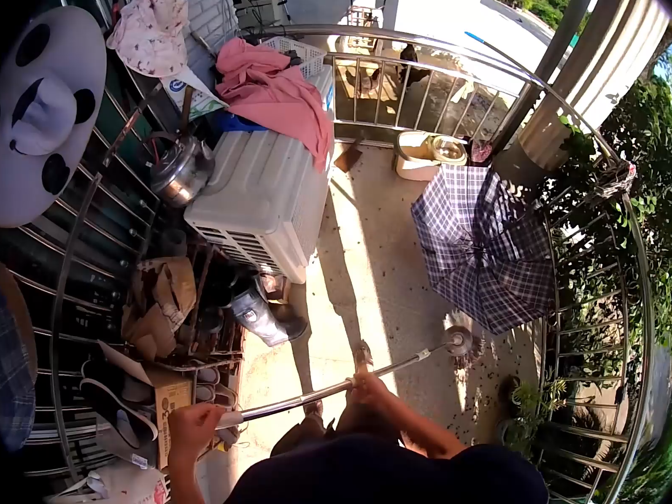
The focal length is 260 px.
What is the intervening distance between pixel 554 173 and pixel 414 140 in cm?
90.9

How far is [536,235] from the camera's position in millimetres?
1237

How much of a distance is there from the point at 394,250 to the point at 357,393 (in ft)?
3.014

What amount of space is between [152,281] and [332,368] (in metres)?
0.844

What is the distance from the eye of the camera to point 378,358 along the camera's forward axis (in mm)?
1134

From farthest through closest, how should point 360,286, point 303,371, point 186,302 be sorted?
point 360,286 > point 303,371 > point 186,302

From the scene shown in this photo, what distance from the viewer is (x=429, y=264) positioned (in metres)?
1.111

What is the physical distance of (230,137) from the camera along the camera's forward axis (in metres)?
0.804

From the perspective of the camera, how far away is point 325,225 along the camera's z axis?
1.383 metres

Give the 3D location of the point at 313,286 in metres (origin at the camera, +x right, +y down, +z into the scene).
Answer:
(-0.112, 0.171, 1.274)

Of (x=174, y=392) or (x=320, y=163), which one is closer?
(x=174, y=392)

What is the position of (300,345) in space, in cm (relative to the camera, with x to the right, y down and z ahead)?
(-17.1, 43.6, 115.8)

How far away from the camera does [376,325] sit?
120.2 centimetres

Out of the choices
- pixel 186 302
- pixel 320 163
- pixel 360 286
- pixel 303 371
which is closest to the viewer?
pixel 186 302

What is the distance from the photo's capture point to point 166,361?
0.692 m

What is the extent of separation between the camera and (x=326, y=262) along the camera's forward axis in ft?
4.309

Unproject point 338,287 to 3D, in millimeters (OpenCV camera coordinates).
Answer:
(13, 178, 1276)

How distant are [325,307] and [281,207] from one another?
2.159 feet

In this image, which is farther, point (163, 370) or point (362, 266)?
point (362, 266)

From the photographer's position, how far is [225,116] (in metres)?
0.808

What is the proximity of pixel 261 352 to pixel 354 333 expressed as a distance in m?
0.462

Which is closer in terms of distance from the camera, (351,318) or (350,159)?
(351,318)

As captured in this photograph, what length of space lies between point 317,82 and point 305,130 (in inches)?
11.90
